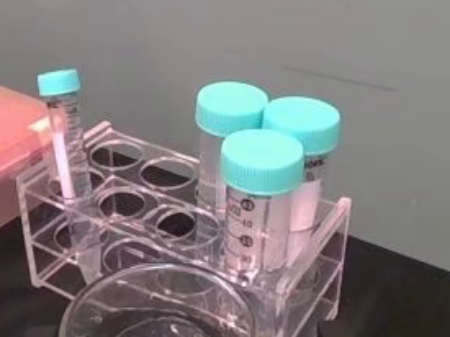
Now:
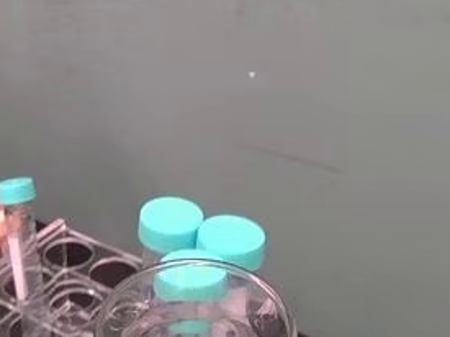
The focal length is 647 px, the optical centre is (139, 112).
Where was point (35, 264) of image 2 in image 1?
[81, 163]
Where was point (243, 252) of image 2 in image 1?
[316, 130]
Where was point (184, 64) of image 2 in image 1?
out of view
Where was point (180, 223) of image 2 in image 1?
[243, 104]
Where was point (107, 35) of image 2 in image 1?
out of view
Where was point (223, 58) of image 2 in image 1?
out of view
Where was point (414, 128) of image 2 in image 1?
out of view
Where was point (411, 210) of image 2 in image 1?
out of view
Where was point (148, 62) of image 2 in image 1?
out of view
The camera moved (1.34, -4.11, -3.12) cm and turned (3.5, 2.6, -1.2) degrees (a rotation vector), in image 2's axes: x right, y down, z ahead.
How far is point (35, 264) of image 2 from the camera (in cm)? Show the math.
Same point in image 1: (81, 163)
Lens distortion: small
With the camera's turn undone = (81, 163) rotated by (-3.5, -2.6, 1.2) degrees = (49, 202)
Disparity in y = 202 - 264 = -62 px
Pixels from centre = 202 - 112 = 90 px
Depth = (focal length · move down - pixels from centre · move ahead) / disparity = (647 · (-4.11) - 90 · (-3.12)) / (-62) = (-2659.17 - (-280.8)) / (-62) = -2378.37 / (-62) = 38.4 cm
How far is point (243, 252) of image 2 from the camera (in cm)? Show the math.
Same point in image 1: (316, 130)
Lens distortion: small
With the camera's turn undone = (316, 130) rotated by (-3.5, -2.6, 1.2) degrees = (285, 173)
Disparity in y = 173 - 252 = -79 px
Pixels from centre = 173 - 112 = 61 px
Depth = (focal length · move down - pixels from centre · move ahead) / disparity = (647 · (-4.11) - 61 · (-3.12)) / (-79) = (-2659.17 - (-190.32)) / (-79) = -2468.85 / (-79) = 31.3 cm
